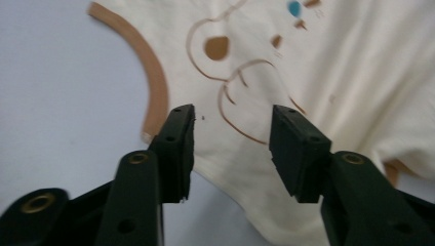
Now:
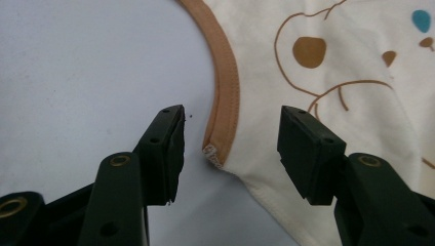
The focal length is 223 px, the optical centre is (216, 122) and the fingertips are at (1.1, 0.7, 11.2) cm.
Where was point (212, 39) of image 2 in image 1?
[142, 53]
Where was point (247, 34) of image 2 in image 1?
[167, 44]
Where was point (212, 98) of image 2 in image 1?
[150, 101]
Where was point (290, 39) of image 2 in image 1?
[200, 41]
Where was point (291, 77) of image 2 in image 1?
[205, 70]
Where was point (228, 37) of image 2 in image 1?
[153, 49]
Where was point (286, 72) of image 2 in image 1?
[200, 67]
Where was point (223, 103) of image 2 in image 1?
[155, 101]
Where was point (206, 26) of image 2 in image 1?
[136, 44]
